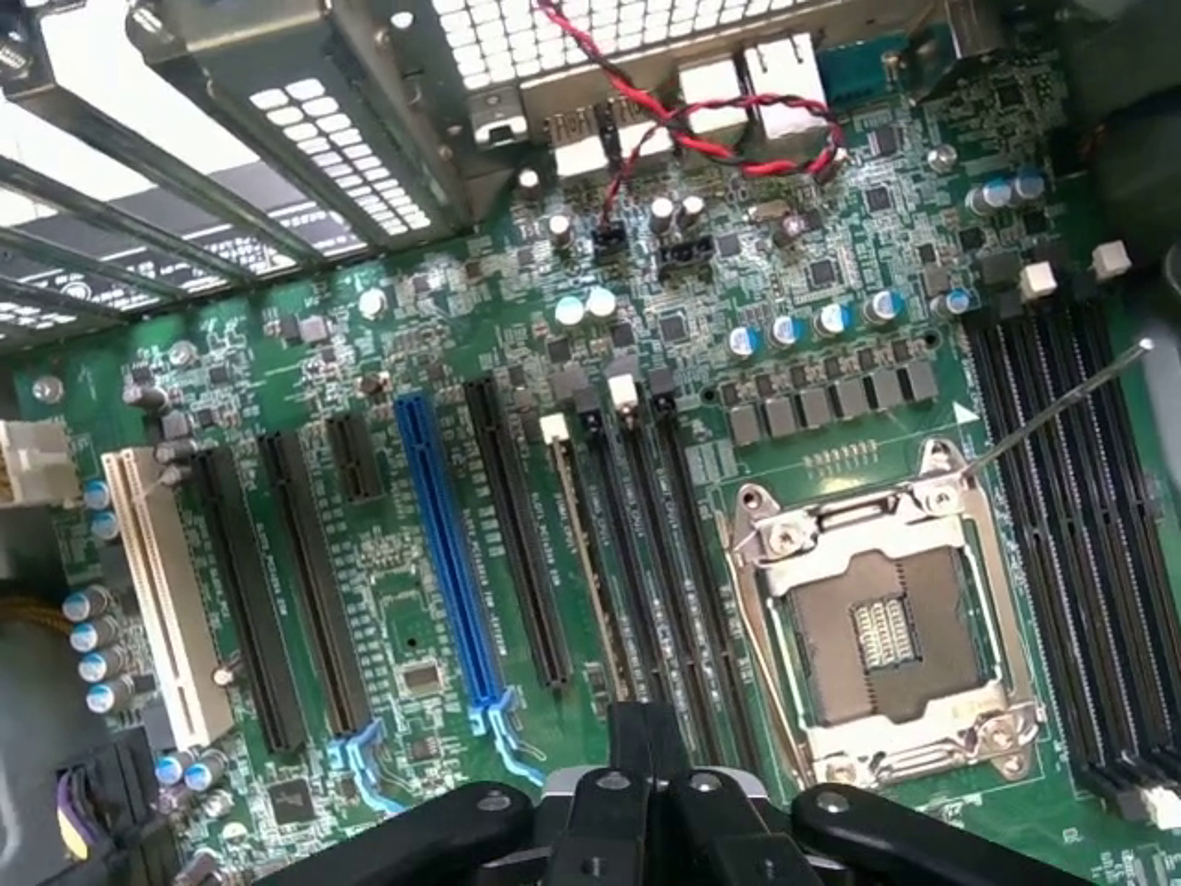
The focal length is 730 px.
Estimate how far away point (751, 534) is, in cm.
21.2
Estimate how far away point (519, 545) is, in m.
0.21
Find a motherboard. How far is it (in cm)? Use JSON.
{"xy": [513, 478], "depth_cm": 20.8}
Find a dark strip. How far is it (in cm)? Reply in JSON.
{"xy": [322, 604], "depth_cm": 20.8}
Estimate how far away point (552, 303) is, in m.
0.21
